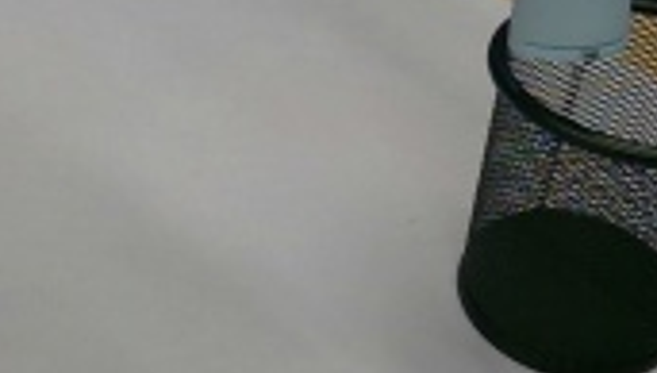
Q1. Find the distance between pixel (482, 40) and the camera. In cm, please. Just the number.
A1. 46

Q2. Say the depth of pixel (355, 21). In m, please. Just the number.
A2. 0.46

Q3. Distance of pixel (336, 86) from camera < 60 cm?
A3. yep

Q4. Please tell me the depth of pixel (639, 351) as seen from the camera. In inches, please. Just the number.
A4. 11

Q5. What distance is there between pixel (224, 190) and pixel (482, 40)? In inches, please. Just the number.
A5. 7

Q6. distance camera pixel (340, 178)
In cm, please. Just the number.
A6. 36

